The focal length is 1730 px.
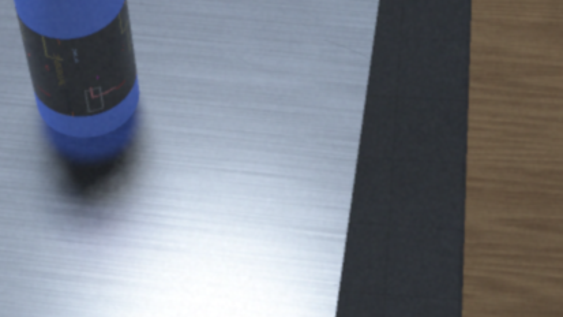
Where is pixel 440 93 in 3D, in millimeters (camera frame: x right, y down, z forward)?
(69, -28, 755)

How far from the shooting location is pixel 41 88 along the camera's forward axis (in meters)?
0.726

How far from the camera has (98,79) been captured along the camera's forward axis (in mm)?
715

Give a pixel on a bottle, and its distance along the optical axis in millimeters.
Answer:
(74, 17), 679 millimeters

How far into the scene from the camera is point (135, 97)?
2.455 feet

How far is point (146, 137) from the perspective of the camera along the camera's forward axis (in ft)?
2.440

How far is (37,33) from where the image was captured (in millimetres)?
691

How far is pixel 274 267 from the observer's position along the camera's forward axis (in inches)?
27.78

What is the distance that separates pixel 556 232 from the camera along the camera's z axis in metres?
1.828

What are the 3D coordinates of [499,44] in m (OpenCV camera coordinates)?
(0.245, -0.128, 1.972)

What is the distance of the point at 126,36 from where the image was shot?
712 mm
